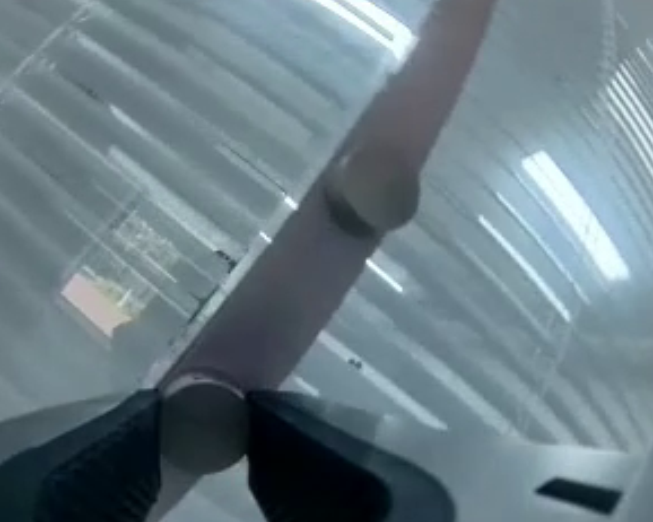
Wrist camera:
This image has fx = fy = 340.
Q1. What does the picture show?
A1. A hazy, tilted view past dark gripper fingers and a long pale bar with round parts, towards what looks like a ribbed ceiling with bright lights.

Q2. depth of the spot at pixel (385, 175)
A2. About 0.126 metres

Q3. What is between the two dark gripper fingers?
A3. A round grey disc.

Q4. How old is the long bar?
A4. The photo doesn't show how old the bar is.

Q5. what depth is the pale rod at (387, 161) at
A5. About 0.127 metres

